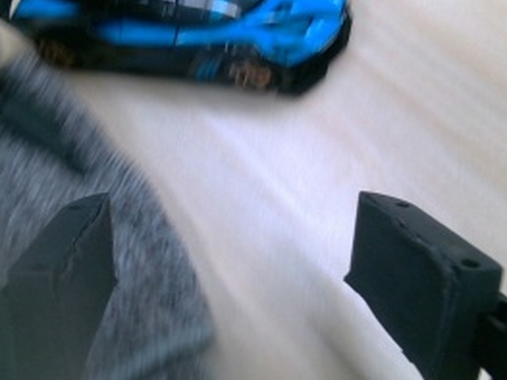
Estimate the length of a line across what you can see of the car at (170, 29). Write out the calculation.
Actual size ≈ 13.7 cm
Endpoints: (22, 29), (349, 29)
Apparent size = 349 − 22 = 327 px
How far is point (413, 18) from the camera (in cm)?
17.1
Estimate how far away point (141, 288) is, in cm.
13.4
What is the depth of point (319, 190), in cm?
15.3
